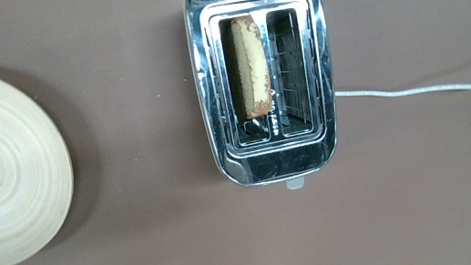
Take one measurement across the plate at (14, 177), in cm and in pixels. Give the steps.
True span ~ 27.8 cm
Edge pixels: (14, 87), (14, 264)
Span in pixels = 264 - 87 = 177 px
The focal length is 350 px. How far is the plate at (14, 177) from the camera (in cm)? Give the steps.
Distance = focal length * true span / span in pixels = 350 * 27.8 / 177 = 55.0 cm
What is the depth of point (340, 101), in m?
0.60
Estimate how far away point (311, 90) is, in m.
0.41
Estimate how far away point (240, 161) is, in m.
0.41
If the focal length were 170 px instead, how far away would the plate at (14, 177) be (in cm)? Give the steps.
Distance = focal length * true span / span in pixels = 170 * 27.8 / 177 = 26.7 cm
